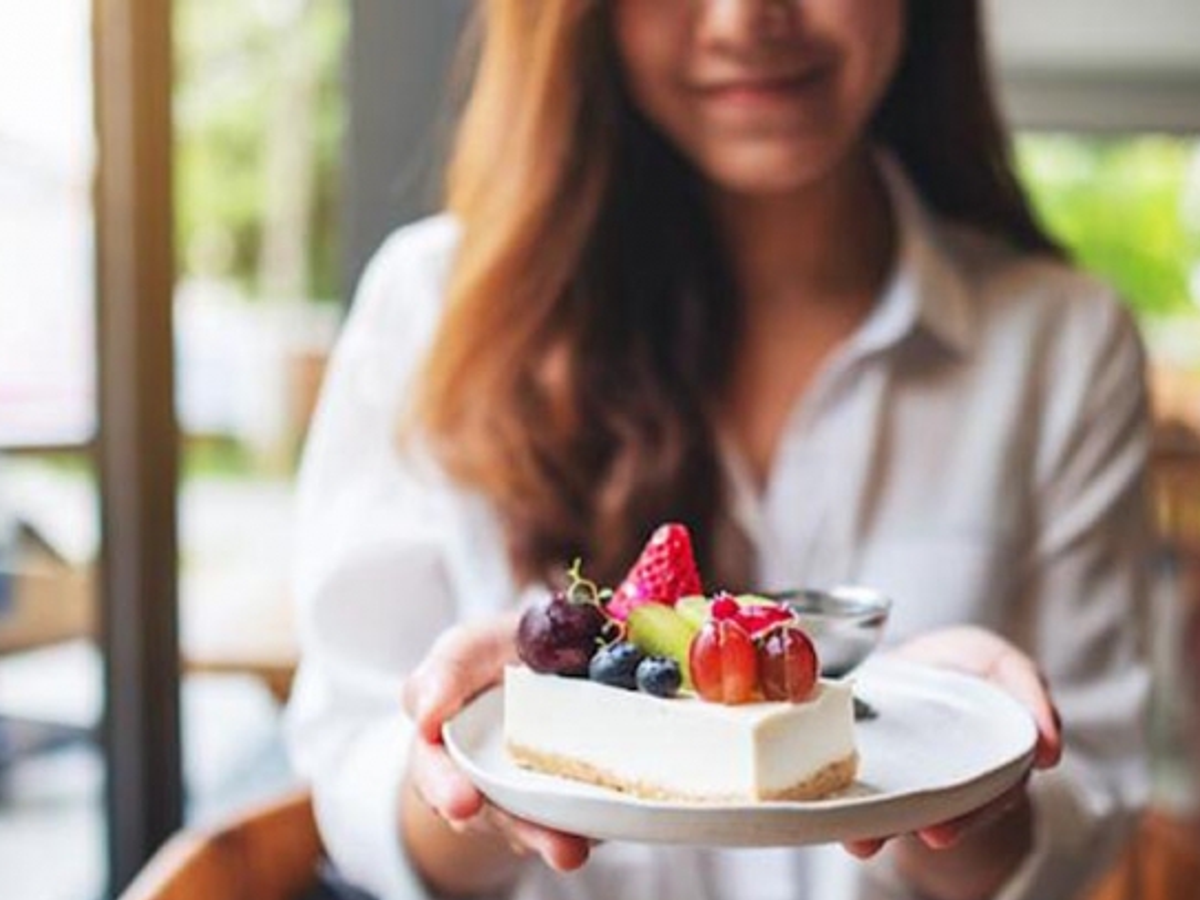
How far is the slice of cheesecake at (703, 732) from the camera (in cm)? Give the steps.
Opposite edges: (503, 728), (857, 745)
Physical size ≈ 11.2 cm
Size in pixels = √((857 - 503)² + (745 - 728)²) = 354 px
Focal length ≈ 1610 px
Depth = focal length · physical size / size in pixels = 1610 · 11.2 / 354 = 50.9 cm
